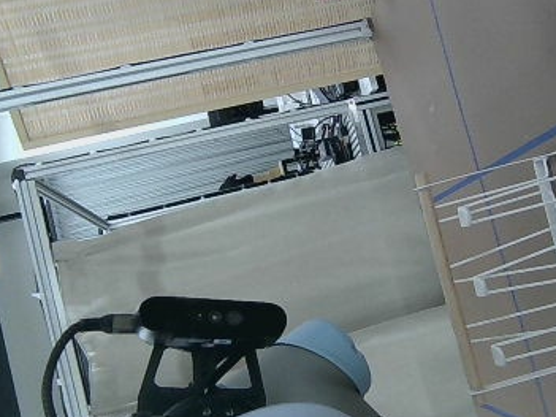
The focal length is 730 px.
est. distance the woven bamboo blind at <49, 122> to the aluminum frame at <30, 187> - 22.2 centimeters
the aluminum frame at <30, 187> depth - 185.6 centimeters
